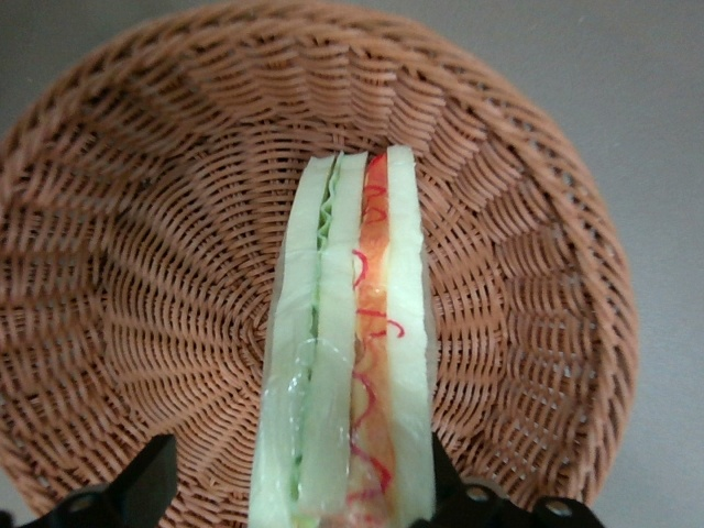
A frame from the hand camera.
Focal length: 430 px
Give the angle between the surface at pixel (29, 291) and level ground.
56 degrees

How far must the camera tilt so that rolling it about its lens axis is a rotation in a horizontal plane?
12 degrees

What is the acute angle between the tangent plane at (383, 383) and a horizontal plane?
44 degrees

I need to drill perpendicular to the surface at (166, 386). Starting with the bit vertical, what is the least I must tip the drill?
7 degrees

